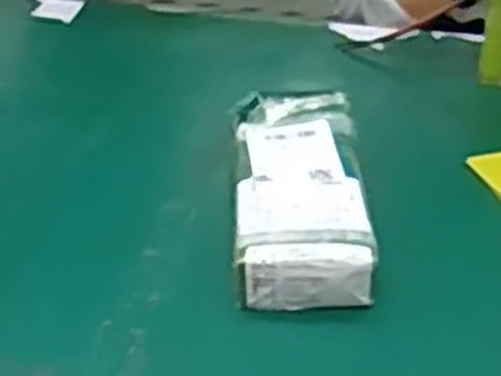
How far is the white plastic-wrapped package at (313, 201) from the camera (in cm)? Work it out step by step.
Endpoints: (299, 93), (308, 310)
Real size: about 18.0 cm
Apparent size = sqrt((308 - 299)^2 + (310 - 93)^2) = 217 px
Focal length: about 920 px
Depth = focal length * real size / apparent size = 920 * 18.0 / 217 = 76.3 cm
